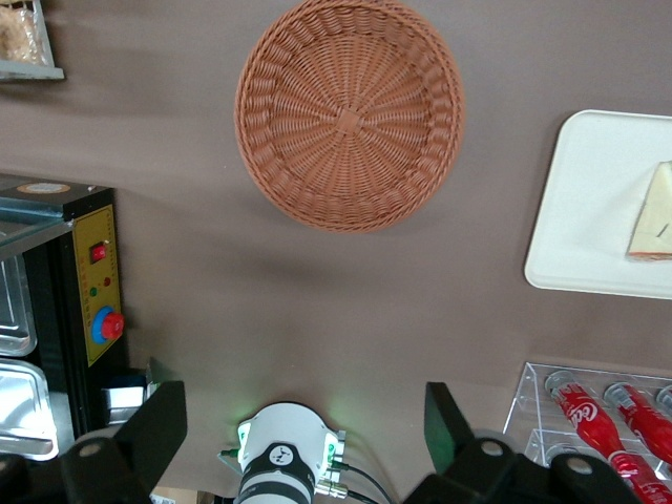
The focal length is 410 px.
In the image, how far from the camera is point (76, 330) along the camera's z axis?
0.567 m

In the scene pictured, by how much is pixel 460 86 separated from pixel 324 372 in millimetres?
502

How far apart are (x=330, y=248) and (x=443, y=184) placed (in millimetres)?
196

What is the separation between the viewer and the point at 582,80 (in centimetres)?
54.0

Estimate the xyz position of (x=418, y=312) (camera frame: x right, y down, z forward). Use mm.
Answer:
(131, 91, 673)

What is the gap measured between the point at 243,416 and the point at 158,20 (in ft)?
2.168

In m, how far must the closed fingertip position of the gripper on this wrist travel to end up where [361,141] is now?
0.461

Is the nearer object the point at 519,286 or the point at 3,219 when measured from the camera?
the point at 3,219

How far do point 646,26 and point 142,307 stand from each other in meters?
0.835

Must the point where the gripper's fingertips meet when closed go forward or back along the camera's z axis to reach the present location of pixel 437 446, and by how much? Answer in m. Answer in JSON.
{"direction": "back", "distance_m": 0.037}

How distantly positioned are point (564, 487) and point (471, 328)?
617 millimetres

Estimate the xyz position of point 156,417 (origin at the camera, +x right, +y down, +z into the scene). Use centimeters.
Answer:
(-5.6, 4.9, 12.5)

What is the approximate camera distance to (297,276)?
66.0 centimetres

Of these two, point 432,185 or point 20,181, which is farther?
point 20,181

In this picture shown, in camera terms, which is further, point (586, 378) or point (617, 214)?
point (586, 378)

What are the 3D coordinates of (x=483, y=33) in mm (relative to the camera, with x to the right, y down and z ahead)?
(188, -292, 526)

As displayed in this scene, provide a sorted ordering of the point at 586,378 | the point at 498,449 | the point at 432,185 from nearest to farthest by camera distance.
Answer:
the point at 498,449 < the point at 432,185 < the point at 586,378

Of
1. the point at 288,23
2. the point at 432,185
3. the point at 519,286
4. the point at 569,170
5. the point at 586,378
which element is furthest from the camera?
the point at 586,378

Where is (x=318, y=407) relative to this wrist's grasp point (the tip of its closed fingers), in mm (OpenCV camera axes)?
(-26, 228, 596)

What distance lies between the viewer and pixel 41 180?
24.06 inches

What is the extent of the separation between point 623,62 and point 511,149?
169mm

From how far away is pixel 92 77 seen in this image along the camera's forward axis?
1.855ft

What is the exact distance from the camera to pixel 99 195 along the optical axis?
1.905 ft

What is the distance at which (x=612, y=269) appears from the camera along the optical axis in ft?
2.065

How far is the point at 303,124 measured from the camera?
0.565m

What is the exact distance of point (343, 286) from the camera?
66.2 cm

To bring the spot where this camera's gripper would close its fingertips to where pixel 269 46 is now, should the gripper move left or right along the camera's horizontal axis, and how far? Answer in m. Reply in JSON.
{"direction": "left", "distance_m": 0.073}
